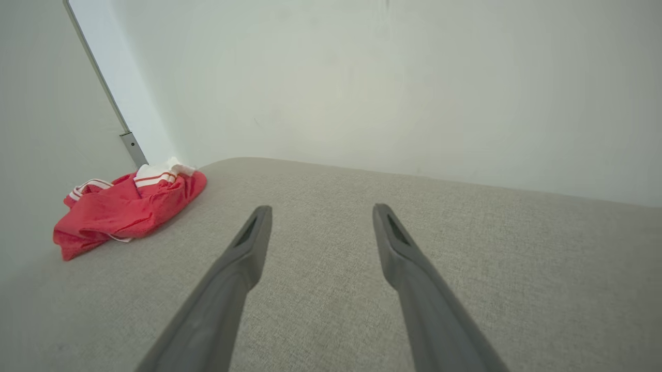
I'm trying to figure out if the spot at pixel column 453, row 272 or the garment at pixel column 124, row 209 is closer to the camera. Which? The spot at pixel column 453, row 272
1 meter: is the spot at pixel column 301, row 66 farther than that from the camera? No
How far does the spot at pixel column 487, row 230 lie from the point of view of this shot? 0.232 meters
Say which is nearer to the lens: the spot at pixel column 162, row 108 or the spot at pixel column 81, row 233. The spot at pixel column 81, row 233
